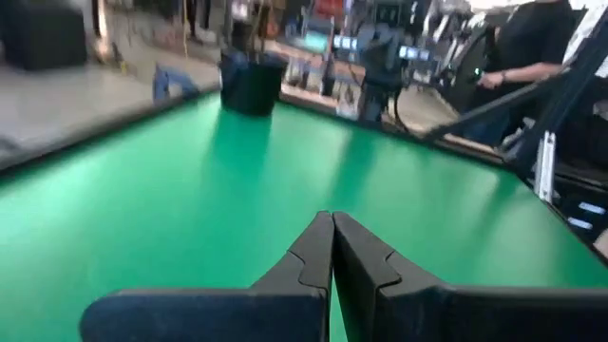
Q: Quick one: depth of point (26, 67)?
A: ~105.9 inches.
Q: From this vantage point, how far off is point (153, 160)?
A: ~15.6 inches.
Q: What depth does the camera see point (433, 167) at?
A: ~23.9 inches.
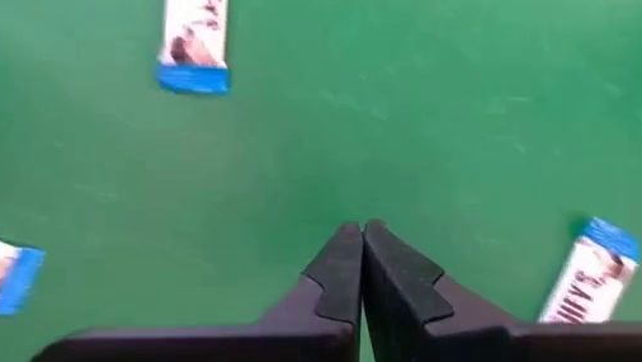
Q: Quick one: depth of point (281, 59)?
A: ~8.2 inches.
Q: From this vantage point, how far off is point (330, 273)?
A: ~3.0 inches.
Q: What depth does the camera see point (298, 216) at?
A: ~8.3 inches.
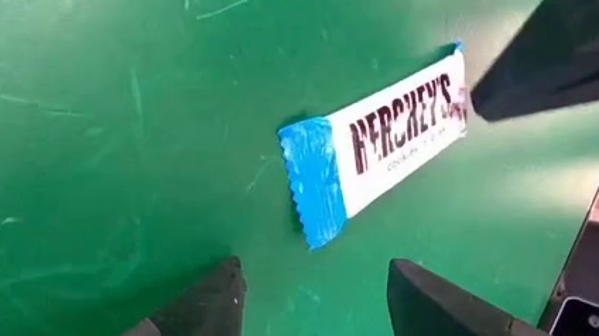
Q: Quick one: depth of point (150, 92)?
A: ~3.3 inches.
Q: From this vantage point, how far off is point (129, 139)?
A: ~3.2 inches.
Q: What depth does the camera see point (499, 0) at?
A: ~7.0 inches.
